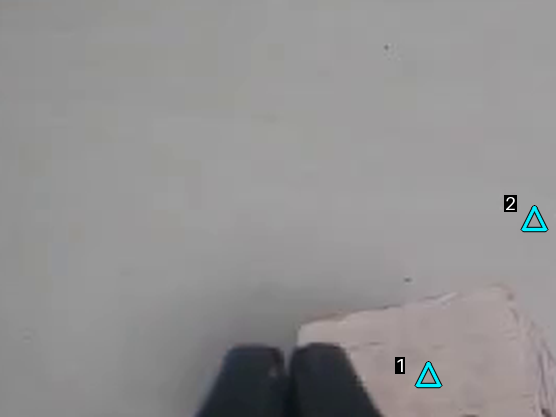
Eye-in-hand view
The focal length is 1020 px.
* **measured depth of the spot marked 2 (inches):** 17.6
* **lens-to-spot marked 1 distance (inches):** 14.0
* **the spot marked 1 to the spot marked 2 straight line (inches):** 4.8
